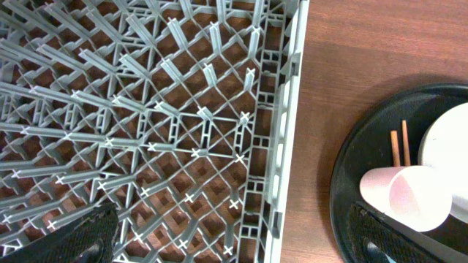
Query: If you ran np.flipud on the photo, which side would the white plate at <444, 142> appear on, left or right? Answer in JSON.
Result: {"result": "right"}
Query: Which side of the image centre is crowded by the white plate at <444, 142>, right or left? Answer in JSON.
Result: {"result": "right"}
